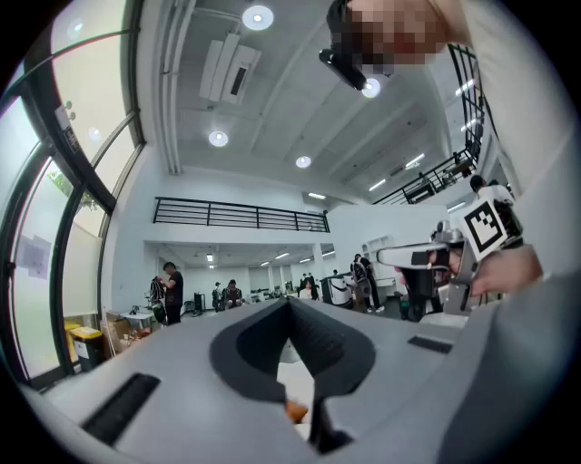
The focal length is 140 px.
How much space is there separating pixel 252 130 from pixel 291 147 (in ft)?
5.634

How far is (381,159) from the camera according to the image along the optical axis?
234.60 inches

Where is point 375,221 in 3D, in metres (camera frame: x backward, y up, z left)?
(-3.972, 0.325, -2.764)

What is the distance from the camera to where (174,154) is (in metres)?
2.913

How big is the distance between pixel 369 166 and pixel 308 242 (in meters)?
5.645

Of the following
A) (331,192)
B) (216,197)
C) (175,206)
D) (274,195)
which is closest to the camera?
(175,206)

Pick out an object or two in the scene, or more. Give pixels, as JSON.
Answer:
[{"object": "orange pillow", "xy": [296, 410]}]

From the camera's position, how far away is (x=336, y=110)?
3.702m

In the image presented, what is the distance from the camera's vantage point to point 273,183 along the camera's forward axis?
530.9 centimetres

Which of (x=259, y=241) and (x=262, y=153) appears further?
(x=262, y=153)

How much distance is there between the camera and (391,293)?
331.1cm

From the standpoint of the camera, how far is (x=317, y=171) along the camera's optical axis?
672.2 cm

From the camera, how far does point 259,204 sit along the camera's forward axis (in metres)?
4.683

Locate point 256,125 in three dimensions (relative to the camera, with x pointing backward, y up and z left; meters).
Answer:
(-3.936, 3.649, 1.121)

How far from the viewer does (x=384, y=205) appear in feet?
12.357

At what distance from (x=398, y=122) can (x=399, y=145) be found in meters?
1.452

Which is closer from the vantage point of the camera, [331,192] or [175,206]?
[175,206]

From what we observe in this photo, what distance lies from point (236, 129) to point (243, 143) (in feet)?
2.156
